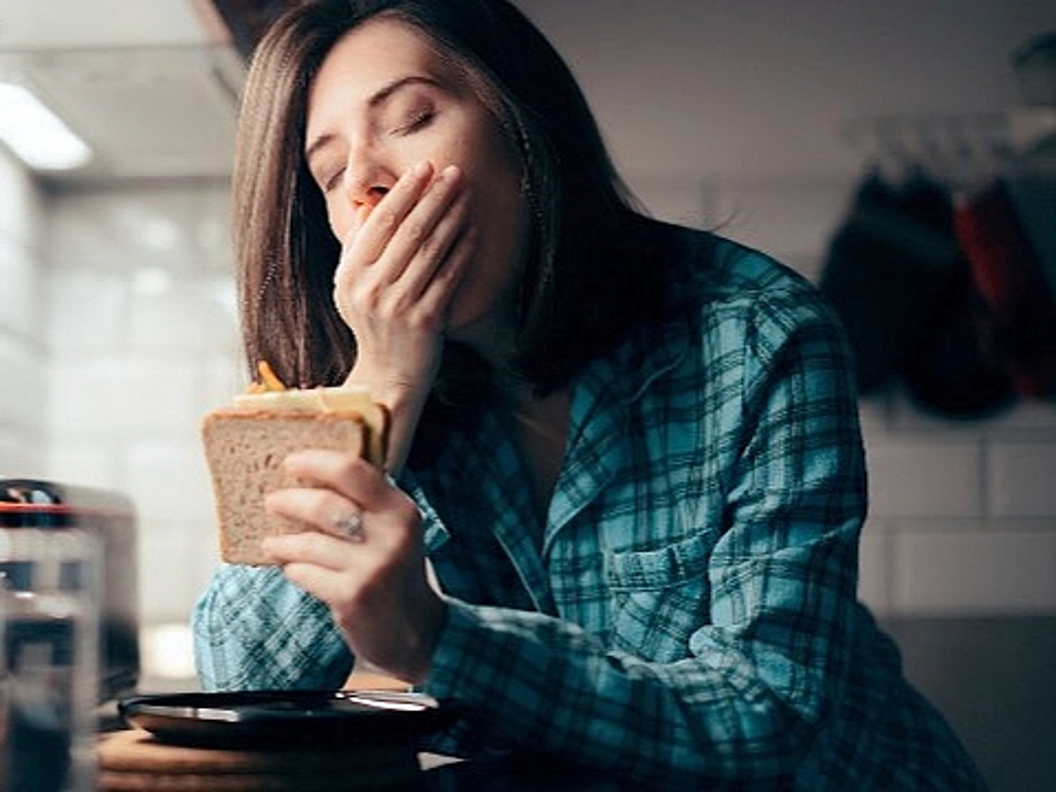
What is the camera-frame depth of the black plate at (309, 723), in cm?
80.9
